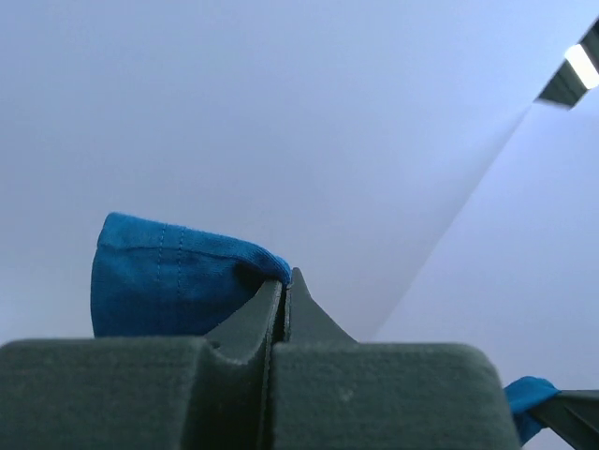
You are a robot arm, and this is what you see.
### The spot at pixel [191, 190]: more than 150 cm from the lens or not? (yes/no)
No.

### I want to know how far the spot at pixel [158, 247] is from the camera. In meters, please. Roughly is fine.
It's roughly 0.14 m from the lens.

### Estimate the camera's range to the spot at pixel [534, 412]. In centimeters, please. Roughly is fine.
Maybe 34 cm.

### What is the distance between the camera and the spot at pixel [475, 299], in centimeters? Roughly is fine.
Roughly 90 cm.

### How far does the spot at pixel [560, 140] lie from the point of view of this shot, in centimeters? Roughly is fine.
Estimated at 84 cm.

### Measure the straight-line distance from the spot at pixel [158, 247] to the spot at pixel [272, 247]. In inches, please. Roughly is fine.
My estimate is 26 in.

